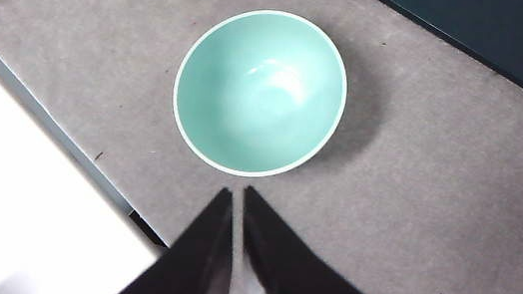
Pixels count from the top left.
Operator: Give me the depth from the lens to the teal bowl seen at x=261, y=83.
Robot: approximately 35.8 cm
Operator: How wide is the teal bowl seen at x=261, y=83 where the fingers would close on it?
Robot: approximately 11.8 cm
